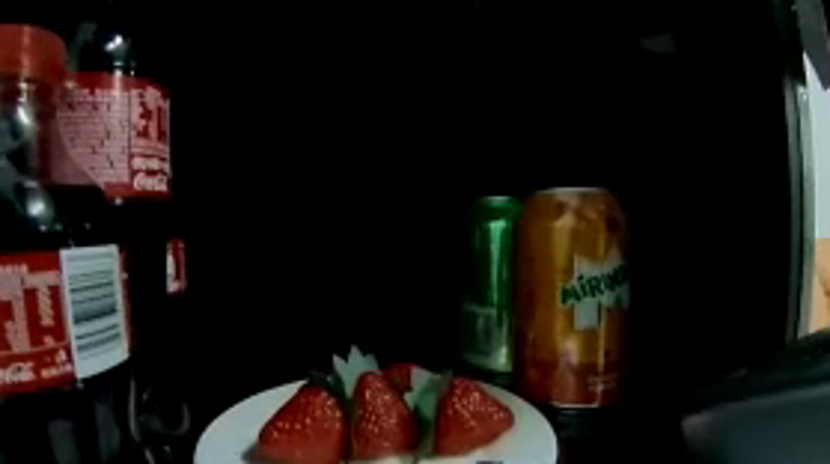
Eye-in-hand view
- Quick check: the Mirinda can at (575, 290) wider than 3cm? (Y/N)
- Y.
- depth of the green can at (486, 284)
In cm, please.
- 26.1cm.
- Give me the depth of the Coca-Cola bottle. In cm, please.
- 8.7cm.
